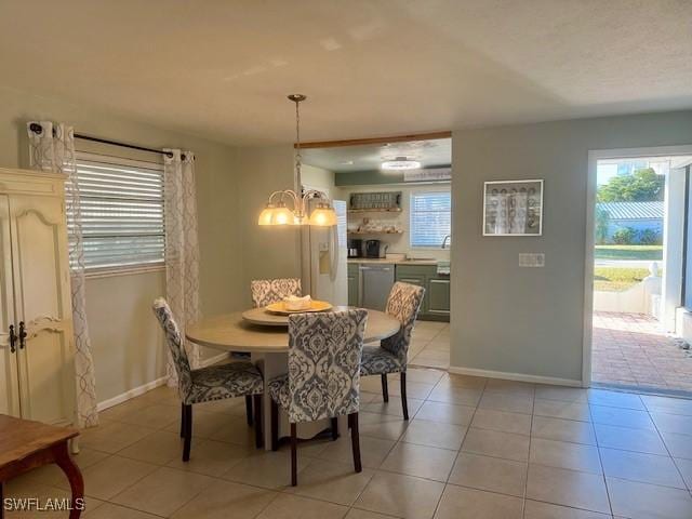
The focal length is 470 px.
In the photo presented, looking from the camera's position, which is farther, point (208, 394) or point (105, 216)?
point (105, 216)

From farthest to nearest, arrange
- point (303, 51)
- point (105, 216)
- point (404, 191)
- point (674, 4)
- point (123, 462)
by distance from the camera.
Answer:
point (404, 191) → point (105, 216) → point (123, 462) → point (303, 51) → point (674, 4)

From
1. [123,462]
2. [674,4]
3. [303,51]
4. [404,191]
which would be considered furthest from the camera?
[404,191]

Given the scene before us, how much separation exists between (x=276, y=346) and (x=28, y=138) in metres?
2.18

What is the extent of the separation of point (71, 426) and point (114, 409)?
0.78 metres

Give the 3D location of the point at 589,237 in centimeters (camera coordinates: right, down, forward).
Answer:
(208, -19, 398)

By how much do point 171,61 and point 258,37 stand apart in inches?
24.0

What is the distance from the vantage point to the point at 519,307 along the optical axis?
4230mm

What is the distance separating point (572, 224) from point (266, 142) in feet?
10.1

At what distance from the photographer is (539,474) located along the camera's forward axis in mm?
2652

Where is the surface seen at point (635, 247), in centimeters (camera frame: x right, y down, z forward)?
(456, -20, 734)

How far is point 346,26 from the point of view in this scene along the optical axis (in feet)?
6.84

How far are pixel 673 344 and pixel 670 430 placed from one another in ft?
8.68

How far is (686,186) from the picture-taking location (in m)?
5.87

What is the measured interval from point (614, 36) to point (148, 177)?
3.53 m

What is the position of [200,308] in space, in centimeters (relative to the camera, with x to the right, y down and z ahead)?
(-144, 49, 462)

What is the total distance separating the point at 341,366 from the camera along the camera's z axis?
2.60 metres

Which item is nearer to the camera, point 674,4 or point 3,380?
point 674,4

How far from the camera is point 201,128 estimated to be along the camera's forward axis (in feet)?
13.7

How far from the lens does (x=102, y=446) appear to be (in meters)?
3.07

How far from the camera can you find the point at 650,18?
203 cm

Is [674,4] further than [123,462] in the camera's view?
No

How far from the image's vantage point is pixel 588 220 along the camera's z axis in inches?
156
